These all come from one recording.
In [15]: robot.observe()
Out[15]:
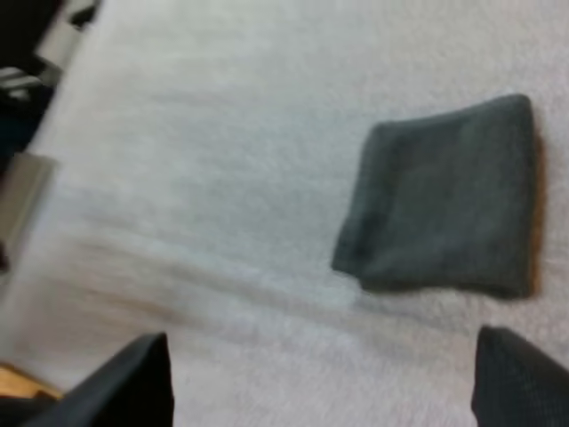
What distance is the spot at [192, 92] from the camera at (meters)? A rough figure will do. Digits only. 0.65
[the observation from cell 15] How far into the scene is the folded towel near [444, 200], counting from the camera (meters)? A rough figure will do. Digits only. 0.44
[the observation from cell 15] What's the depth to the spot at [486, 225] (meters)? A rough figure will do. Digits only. 0.42
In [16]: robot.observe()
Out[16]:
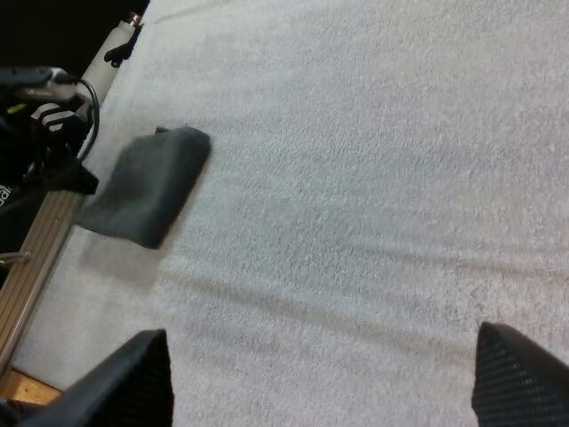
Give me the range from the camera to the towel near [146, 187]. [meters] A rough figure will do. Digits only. 0.67
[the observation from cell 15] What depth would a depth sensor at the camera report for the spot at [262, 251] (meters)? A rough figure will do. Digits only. 0.51
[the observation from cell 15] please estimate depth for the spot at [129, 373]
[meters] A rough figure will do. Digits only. 0.10
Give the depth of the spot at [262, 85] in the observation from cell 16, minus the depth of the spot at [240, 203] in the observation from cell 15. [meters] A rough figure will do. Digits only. 0.12
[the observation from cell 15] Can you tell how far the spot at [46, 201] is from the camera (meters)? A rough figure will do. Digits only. 0.71
